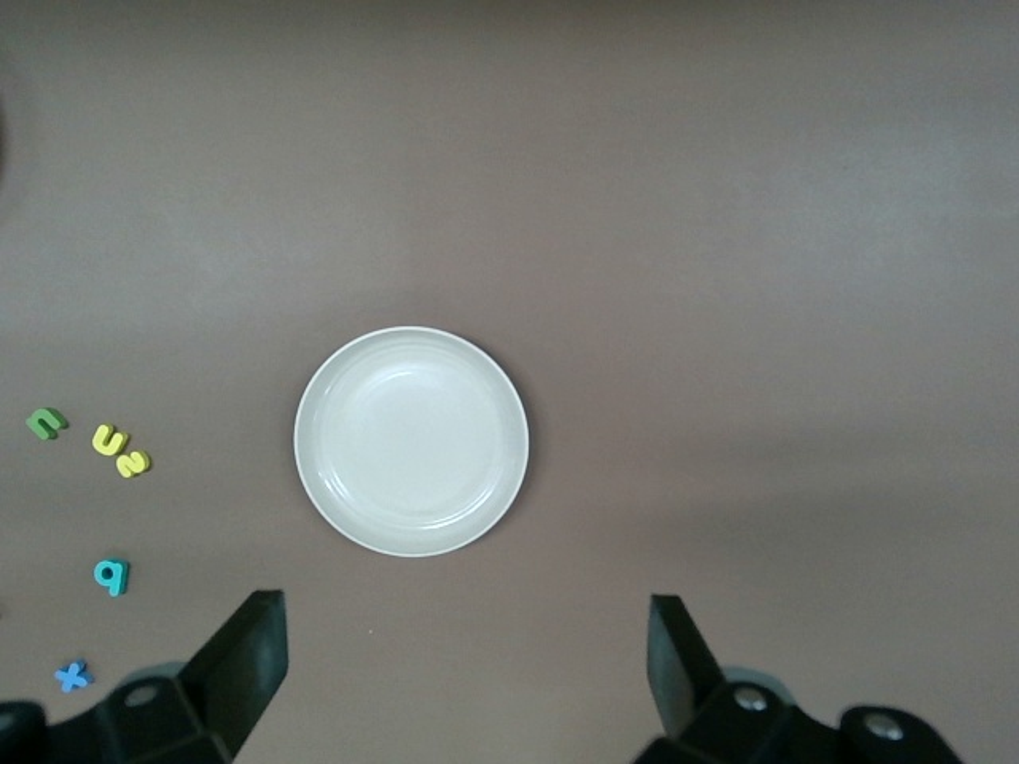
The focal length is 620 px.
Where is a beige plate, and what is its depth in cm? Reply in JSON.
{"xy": [409, 441], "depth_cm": 54.1}
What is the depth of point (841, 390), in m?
0.54
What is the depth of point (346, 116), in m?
0.52
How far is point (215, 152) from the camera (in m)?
0.52
